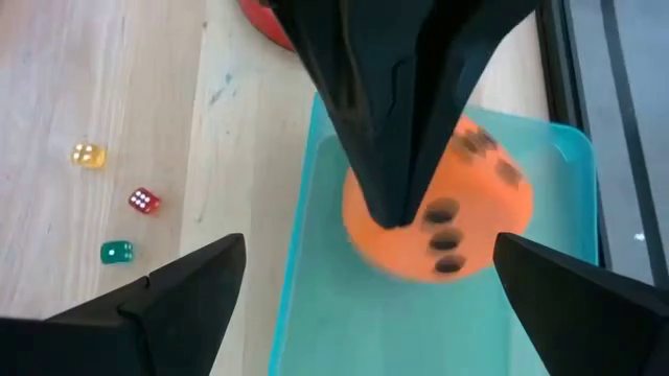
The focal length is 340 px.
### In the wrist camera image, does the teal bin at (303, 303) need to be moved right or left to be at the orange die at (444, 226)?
right

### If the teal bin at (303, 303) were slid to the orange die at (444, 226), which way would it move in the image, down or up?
up

